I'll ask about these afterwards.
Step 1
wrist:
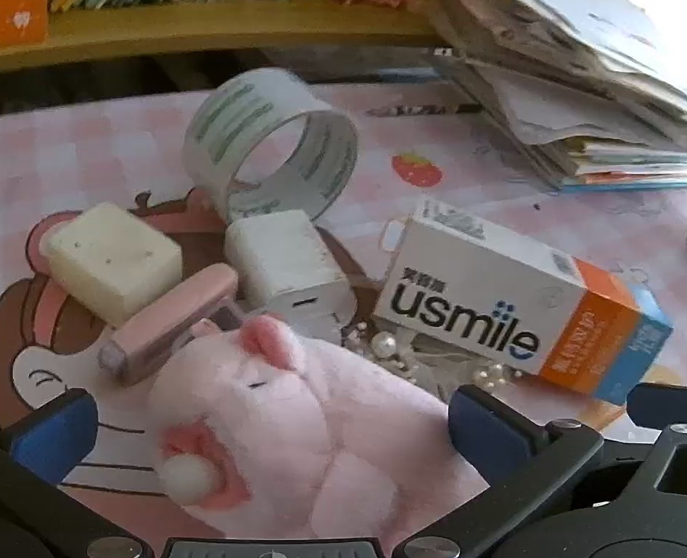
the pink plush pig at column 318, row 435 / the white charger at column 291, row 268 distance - 12.3cm
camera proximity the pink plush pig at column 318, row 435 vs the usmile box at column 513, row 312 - the pink plush pig
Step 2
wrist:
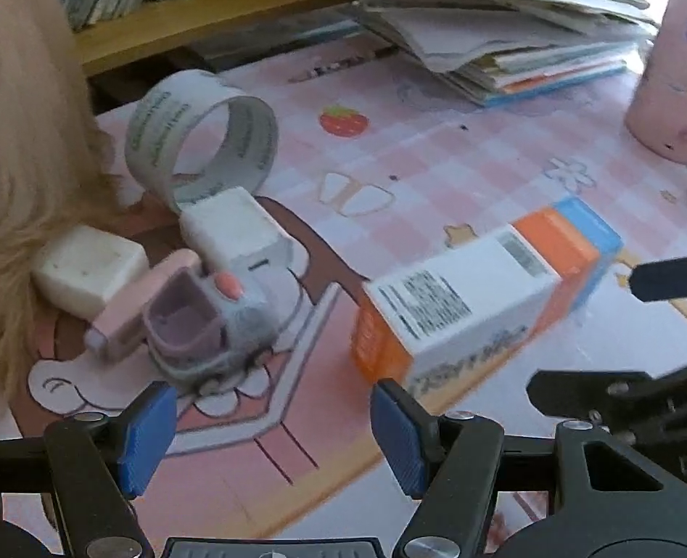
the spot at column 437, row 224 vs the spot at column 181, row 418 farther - the spot at column 437, row 224
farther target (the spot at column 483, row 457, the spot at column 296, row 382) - the spot at column 296, row 382
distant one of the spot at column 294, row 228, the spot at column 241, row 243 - the spot at column 294, row 228
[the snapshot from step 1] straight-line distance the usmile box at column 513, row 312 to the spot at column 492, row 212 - 13.7cm
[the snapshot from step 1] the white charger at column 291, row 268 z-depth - 24.7cm
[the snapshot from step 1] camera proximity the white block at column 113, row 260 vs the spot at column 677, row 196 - the white block at column 113, row 260
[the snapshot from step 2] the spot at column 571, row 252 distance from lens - 25.3cm
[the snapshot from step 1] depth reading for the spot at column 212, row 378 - 13.3cm
